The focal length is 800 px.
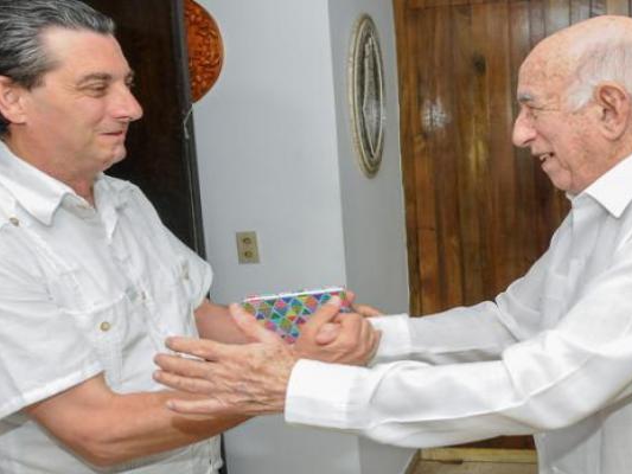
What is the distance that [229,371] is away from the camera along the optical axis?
1213 mm

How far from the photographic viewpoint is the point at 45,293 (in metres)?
1.32

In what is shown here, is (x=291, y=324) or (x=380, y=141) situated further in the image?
(x=380, y=141)

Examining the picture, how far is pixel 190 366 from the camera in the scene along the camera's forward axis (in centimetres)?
125

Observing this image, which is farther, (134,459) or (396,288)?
(396,288)

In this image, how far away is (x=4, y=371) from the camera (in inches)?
49.2

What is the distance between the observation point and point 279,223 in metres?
2.67

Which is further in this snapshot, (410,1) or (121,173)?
(410,1)

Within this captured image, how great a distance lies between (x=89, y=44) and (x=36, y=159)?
22cm

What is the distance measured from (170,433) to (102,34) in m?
0.71

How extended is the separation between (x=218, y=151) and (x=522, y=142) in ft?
4.90

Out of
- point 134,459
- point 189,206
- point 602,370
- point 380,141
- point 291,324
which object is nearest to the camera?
point 602,370

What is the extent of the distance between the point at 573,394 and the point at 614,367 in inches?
2.7

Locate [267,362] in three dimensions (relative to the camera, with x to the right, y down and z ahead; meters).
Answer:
(-0.07, 0.19, 1.21)

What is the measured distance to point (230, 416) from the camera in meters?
1.30

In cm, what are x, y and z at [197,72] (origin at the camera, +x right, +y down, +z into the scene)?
(-39, -54, 264)

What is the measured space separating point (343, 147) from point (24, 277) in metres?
1.52

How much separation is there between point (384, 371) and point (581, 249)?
1.50 feet

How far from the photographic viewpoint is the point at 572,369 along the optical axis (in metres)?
1.07

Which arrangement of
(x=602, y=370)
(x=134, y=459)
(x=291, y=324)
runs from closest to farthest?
1. (x=602, y=370)
2. (x=134, y=459)
3. (x=291, y=324)

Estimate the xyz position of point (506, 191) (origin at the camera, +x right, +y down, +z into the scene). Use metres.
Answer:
(0.82, -0.20, 3.38)

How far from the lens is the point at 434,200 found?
11.5 ft

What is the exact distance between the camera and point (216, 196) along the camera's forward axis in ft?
8.88
